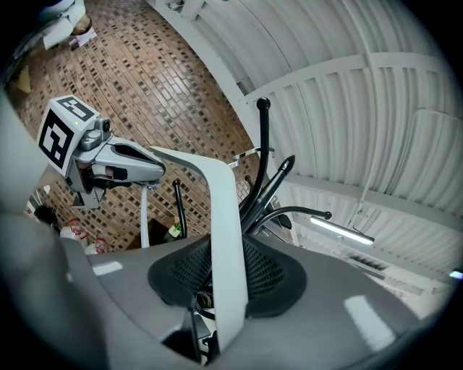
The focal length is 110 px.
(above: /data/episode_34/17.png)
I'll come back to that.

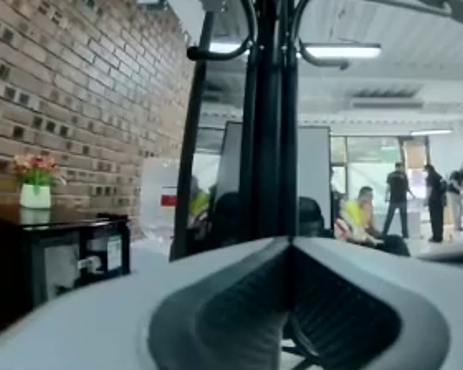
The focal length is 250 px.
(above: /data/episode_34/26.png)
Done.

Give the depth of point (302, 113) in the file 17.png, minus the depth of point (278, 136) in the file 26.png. 691 mm
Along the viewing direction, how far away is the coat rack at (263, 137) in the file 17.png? 166 mm
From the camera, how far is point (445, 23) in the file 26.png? 1518 mm
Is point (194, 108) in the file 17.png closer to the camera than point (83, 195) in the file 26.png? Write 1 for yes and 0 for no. 1
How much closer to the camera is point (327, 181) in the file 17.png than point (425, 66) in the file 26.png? 1125 mm
